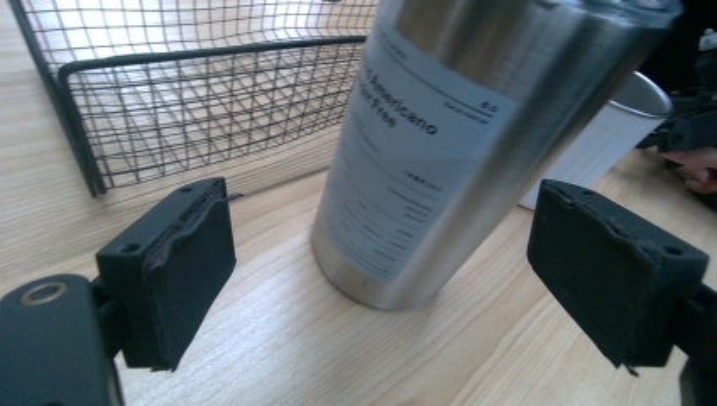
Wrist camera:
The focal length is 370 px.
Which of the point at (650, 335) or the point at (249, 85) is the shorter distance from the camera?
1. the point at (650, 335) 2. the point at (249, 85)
1
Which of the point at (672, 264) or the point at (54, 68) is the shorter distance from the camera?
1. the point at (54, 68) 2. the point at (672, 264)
2
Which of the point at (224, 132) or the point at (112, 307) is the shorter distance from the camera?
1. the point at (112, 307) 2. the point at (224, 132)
1
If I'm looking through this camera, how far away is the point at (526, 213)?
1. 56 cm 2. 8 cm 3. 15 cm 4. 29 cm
4
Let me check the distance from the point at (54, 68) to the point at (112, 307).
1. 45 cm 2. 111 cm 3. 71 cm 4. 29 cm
4
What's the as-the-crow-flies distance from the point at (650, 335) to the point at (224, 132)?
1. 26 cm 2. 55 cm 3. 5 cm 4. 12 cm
1
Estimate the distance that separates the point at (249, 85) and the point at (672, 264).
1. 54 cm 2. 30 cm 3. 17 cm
2
